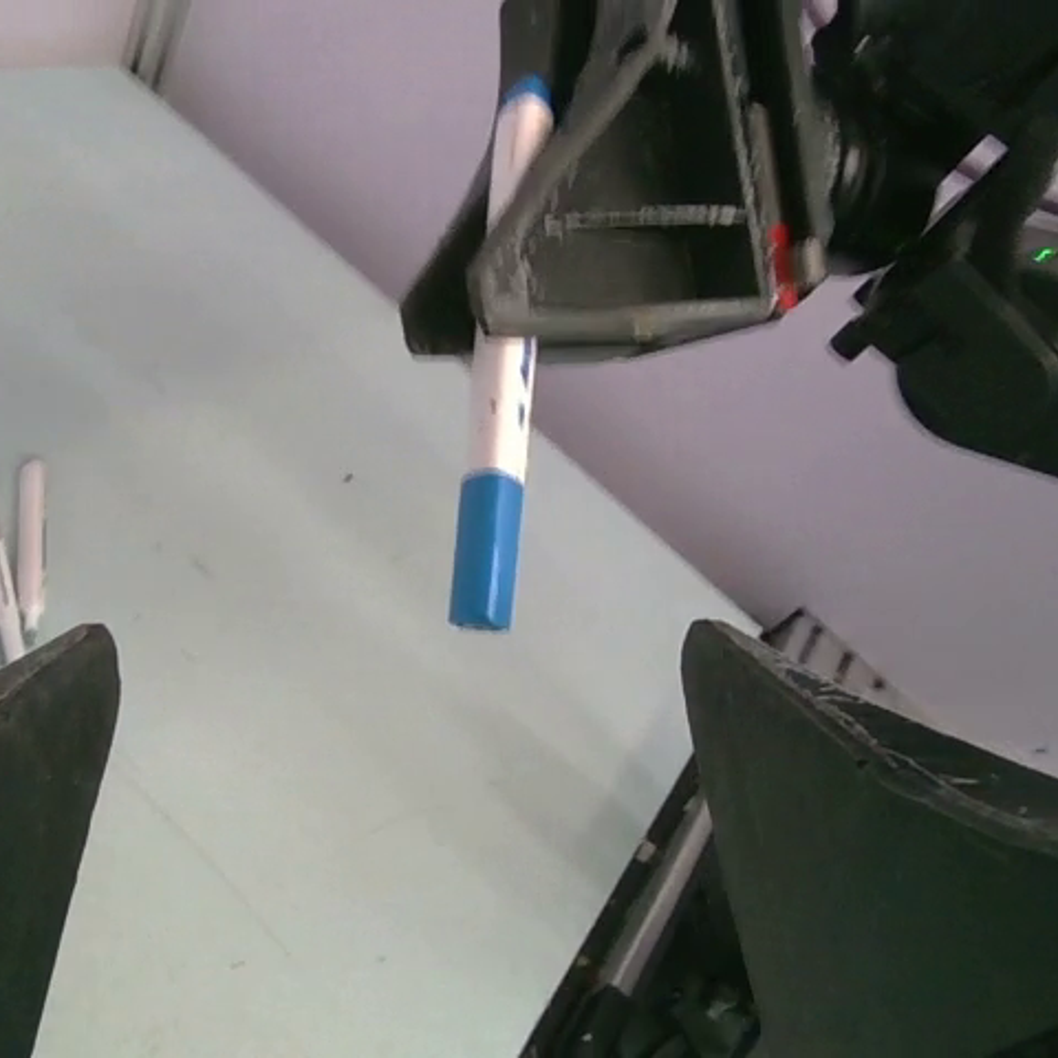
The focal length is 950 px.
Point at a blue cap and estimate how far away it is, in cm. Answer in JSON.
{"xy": [486, 552], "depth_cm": 18.2}
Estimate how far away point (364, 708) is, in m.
0.49
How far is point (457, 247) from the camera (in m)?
0.20
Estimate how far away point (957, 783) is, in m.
0.08
